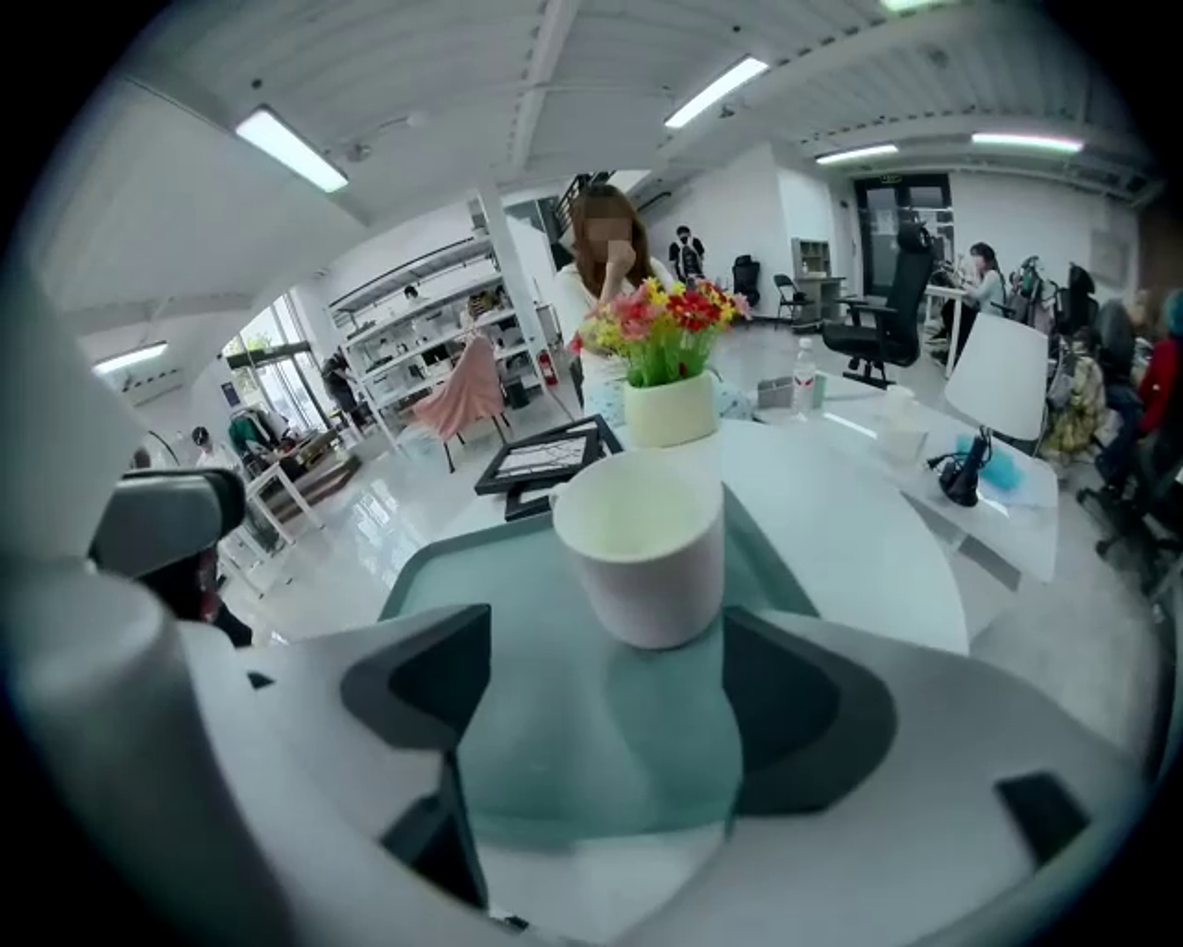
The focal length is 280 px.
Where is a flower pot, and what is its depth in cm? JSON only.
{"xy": [662, 415], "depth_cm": 32.4}
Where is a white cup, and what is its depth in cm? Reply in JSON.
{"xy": [638, 596], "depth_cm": 11.7}
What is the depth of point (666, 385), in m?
0.308
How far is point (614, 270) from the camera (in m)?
0.690
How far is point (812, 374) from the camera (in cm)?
61.9
